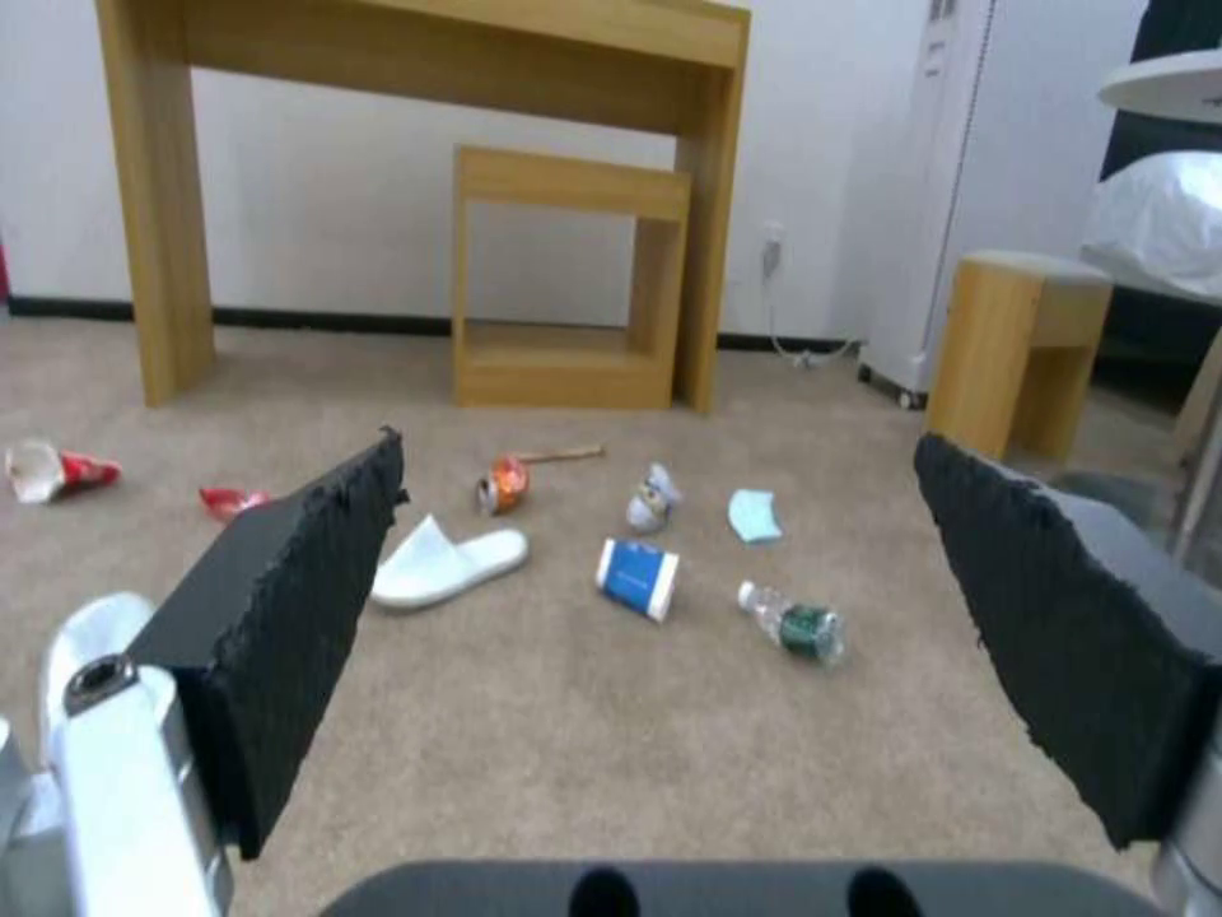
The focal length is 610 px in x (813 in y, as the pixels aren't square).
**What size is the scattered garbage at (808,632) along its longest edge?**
About 15.7 cm

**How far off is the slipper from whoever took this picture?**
About 90.5 cm

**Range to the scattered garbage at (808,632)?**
About 85.9 cm

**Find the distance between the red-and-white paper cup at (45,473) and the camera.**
About 99.3 cm

